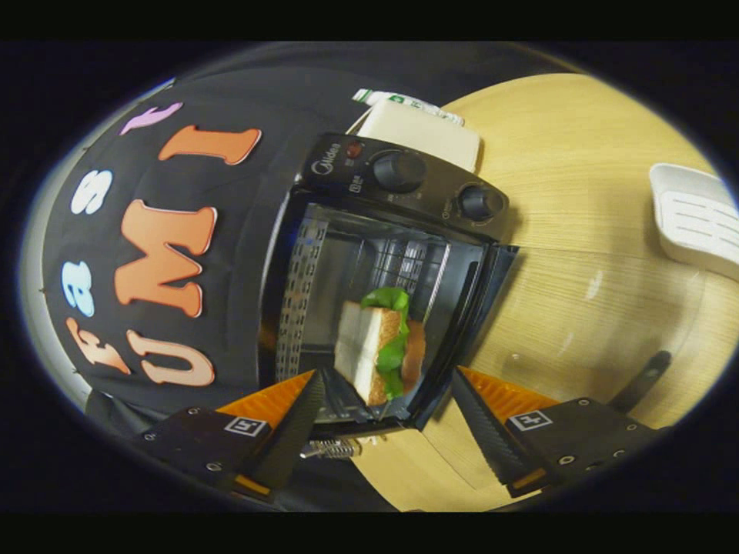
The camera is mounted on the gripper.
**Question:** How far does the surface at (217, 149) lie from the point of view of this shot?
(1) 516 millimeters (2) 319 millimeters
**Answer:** 1

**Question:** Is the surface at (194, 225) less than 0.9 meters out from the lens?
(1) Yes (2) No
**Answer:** 1

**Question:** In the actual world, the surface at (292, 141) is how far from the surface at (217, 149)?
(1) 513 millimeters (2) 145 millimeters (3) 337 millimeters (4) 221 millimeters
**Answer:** 4

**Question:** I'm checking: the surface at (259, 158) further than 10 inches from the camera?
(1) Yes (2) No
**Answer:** 1

